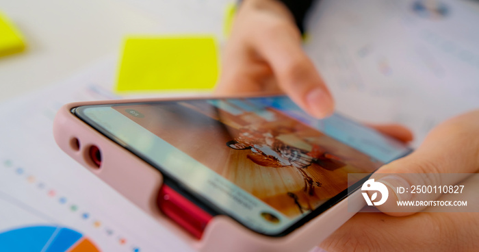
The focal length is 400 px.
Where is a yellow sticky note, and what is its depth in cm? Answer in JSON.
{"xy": [167, 64], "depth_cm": 29.5}
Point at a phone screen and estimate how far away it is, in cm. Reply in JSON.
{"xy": [248, 153], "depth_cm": 14.4}
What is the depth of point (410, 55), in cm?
32.5
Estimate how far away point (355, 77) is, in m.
0.31
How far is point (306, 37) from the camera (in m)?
0.34
